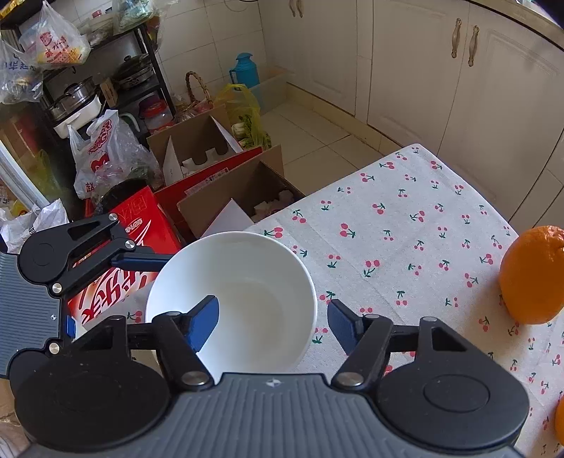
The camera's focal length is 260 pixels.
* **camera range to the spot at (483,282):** 0.185 metres
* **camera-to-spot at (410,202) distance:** 0.241 metres
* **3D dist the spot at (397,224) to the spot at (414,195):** 0.048 metres
